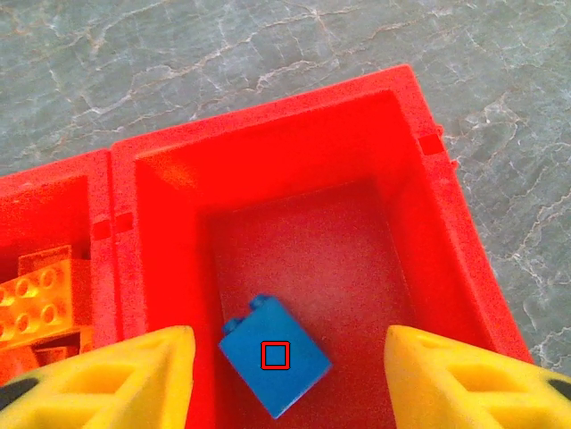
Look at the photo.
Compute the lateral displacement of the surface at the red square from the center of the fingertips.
Approximately 0.006 m left.
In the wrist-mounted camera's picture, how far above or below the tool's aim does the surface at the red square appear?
It's 0.045 m down.
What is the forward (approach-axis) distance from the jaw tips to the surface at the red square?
It's 0.036 m.
